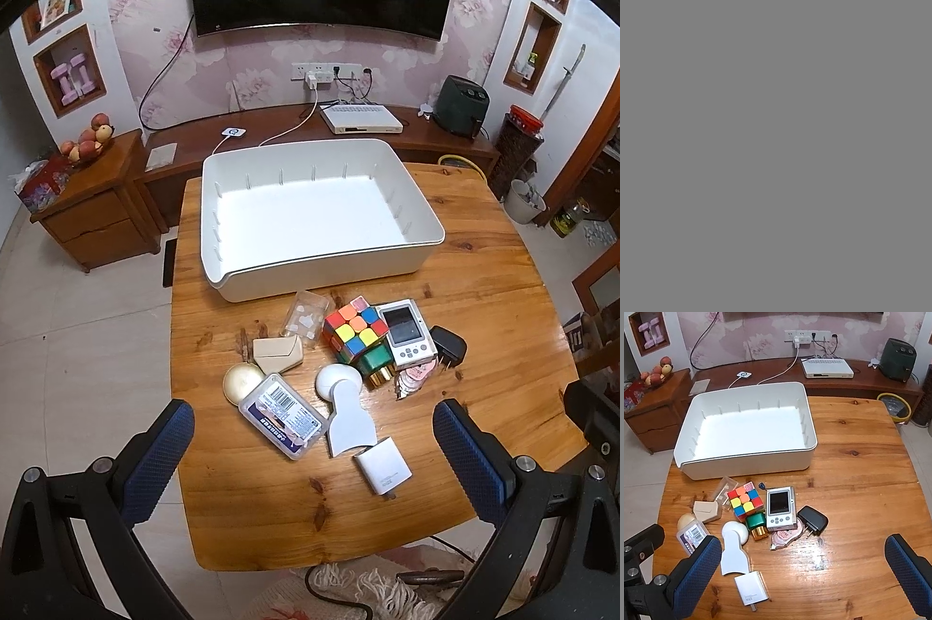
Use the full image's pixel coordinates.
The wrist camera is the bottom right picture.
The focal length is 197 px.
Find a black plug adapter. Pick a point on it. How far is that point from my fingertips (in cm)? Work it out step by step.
Where the fingertips would meet: at (805, 534), depth ~ 12.9 cm
Black plug adapter: at (813, 519), depth ~ 36.1 cm
Ahead = object depth - fingertip depth = 36.1 - 12.9 = 23.2 cm
Right of the fingertips ~ 1.6 cm
Down from the fingertips ~ 3.7 cm
Distance = sqrt(ahead**2 + right**2 + down**2) = sqrt(23.2**2 + 1.6**2 + 3.7**2) = 23.5 cm
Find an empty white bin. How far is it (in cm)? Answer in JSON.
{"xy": [750, 433], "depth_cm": 48.9}
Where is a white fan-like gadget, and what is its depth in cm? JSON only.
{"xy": [734, 548], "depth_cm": 31.7}
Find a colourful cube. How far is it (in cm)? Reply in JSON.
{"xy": [744, 499], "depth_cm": 34.3}
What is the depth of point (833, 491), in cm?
41.9
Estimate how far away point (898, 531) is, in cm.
37.8
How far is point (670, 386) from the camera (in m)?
0.93
